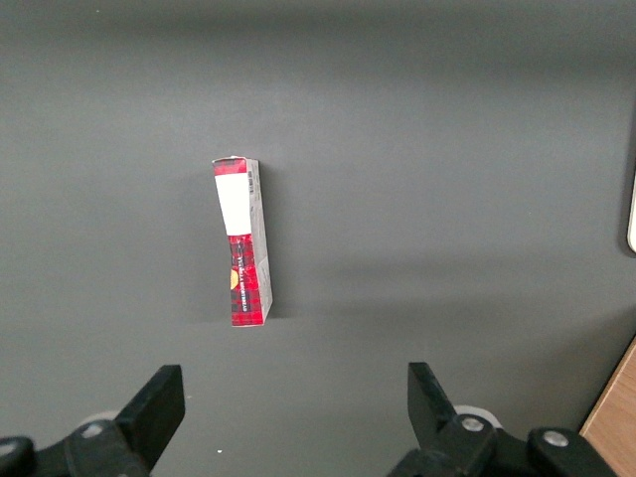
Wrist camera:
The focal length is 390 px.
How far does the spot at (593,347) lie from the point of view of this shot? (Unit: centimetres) 57.1 cm
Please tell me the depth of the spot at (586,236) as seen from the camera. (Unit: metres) 0.537 m
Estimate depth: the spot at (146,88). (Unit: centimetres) 49.5 cm
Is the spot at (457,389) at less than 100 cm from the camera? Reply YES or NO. YES
